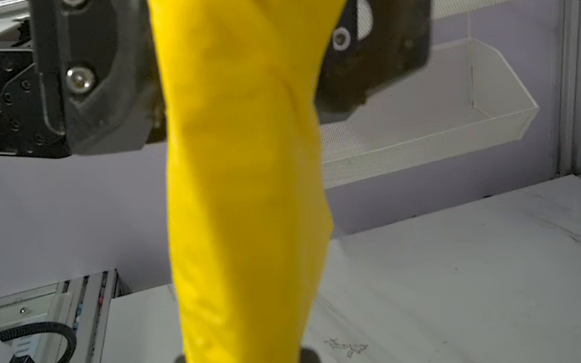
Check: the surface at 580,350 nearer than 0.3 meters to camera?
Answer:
No.
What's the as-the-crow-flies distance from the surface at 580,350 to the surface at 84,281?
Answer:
roughly 635 millimeters
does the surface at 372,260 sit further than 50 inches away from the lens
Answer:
No.
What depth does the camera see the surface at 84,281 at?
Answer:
The camera is 768 millimeters from the surface at 84,281.
